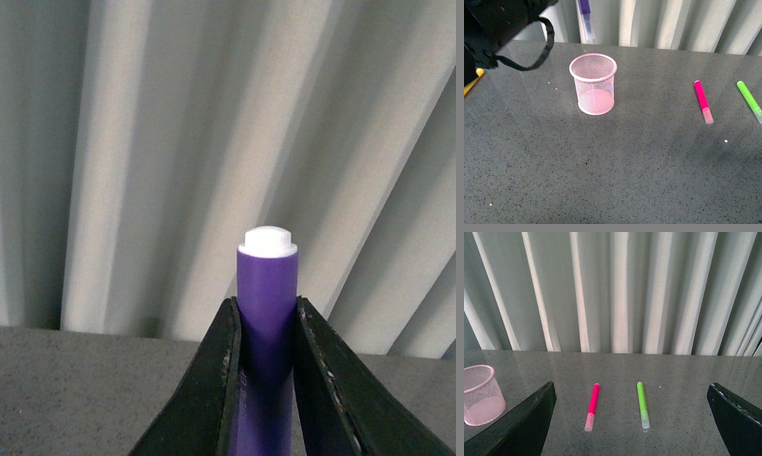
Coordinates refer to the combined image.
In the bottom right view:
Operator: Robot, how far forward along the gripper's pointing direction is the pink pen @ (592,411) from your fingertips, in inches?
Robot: 8 in more.
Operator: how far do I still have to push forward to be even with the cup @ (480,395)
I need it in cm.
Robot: 19 cm along the approach axis.
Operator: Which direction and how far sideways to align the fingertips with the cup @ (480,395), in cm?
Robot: 27 cm to the left or so.
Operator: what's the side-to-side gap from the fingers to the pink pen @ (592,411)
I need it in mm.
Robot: Should be 56 mm to the left.
